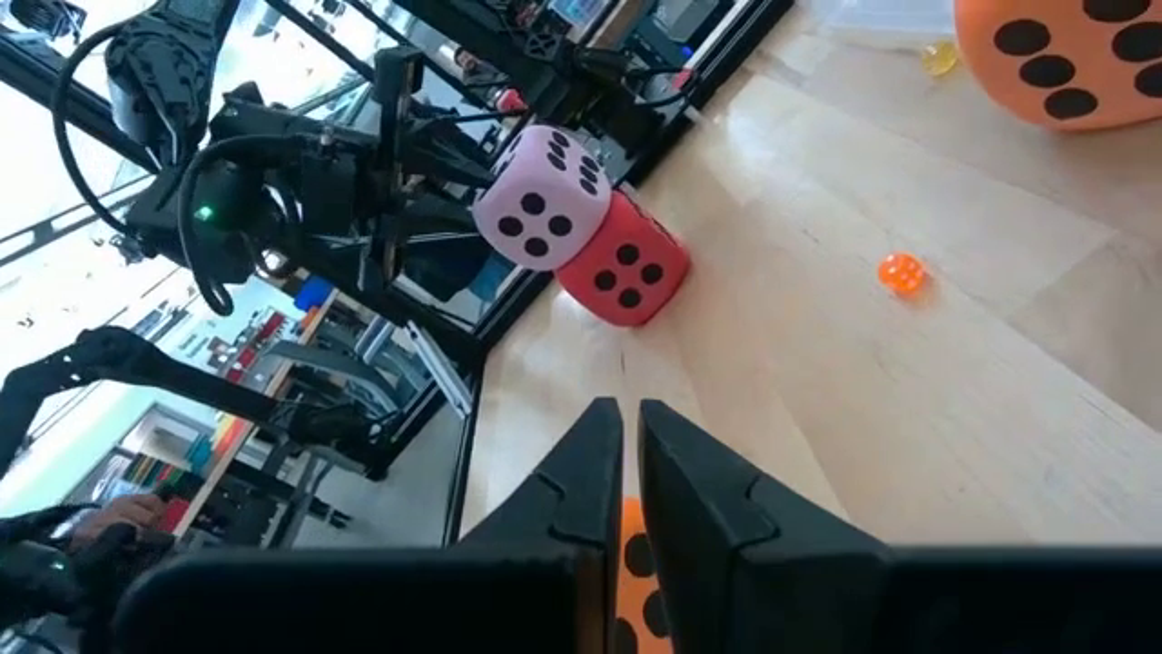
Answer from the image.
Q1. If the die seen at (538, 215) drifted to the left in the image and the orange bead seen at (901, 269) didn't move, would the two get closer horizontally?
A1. No.

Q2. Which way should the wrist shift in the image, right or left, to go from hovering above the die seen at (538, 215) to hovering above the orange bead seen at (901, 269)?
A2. Right.

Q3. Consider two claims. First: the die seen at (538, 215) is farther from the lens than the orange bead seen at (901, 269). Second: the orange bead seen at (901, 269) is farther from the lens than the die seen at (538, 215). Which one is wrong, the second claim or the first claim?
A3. The second claim.

